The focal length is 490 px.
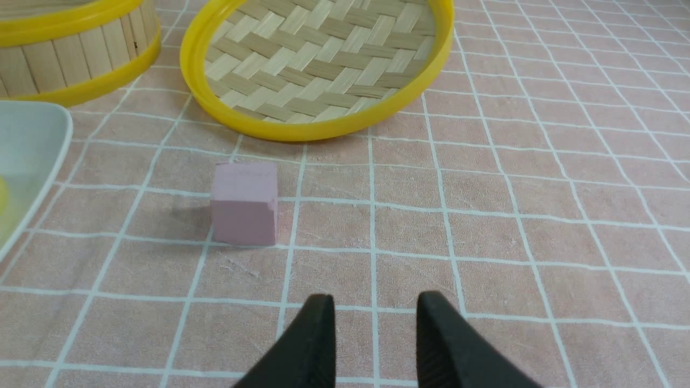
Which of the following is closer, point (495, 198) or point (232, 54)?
point (495, 198)

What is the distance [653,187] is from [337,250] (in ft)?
0.79

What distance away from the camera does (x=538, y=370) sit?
9.45 inches

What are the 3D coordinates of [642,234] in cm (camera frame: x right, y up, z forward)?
(18.7, -2.1, 31.9)

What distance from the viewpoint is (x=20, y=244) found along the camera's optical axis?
27.2 cm

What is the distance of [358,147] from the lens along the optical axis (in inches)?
14.35

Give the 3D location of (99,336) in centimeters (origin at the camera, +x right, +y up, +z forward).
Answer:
(-12.2, -6.4, 23.5)

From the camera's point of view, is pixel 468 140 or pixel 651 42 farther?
pixel 651 42

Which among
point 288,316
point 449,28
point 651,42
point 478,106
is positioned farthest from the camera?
point 651,42

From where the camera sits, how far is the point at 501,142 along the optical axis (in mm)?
386

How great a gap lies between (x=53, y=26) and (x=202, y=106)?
0.11 meters

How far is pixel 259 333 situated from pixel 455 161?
7.69 inches

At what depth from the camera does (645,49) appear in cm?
54.7

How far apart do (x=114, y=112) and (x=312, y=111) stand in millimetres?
150

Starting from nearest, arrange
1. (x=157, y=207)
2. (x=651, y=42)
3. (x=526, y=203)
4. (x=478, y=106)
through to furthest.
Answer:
(x=157, y=207)
(x=526, y=203)
(x=478, y=106)
(x=651, y=42)

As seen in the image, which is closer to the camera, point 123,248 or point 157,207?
point 123,248

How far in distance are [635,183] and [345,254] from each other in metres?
0.23

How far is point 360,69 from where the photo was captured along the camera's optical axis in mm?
399

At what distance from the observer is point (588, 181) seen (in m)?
0.36

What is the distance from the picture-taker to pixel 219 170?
0.28 metres

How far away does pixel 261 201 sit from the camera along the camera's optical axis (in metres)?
0.26

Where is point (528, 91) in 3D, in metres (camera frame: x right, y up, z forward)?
(0.159, 0.103, 0.451)

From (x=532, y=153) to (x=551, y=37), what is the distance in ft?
0.78
